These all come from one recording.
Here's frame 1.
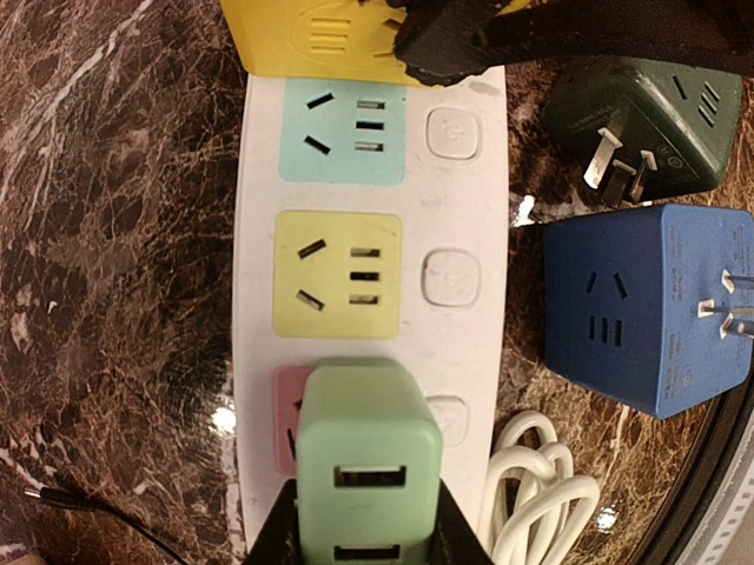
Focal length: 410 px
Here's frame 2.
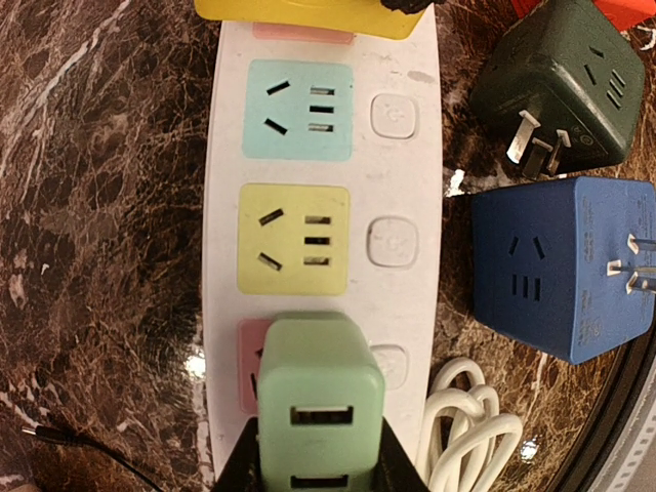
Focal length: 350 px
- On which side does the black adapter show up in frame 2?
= right
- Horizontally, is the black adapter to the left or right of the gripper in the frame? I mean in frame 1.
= right
